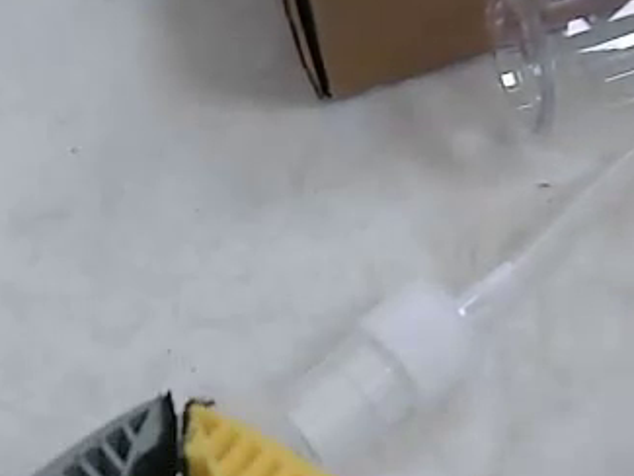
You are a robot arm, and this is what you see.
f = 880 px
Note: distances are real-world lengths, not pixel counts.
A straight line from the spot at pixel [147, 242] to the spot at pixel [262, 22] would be 9 cm long.
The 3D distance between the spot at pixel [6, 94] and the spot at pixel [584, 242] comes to 20 cm.
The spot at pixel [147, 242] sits 26 cm from the camera.
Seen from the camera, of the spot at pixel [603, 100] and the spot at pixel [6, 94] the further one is the spot at pixel [6, 94].
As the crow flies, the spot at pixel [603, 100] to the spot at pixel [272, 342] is 12 cm.
